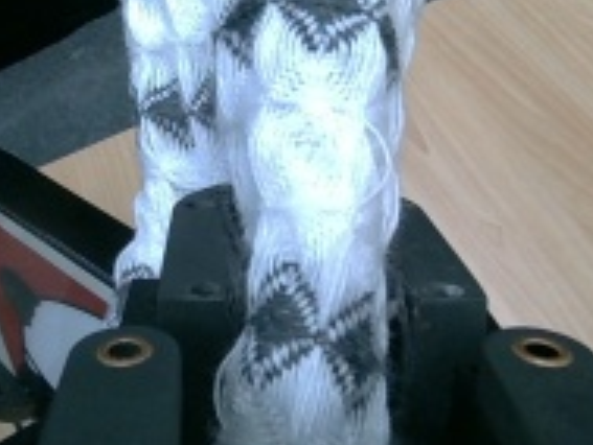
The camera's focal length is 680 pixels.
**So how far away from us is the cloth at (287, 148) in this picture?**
7.5 cm

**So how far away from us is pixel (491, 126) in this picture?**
48.2 cm

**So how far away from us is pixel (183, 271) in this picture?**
8.0 cm

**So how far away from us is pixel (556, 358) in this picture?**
7.4 cm

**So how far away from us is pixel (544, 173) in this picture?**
45.9 cm

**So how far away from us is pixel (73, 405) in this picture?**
6.1 cm

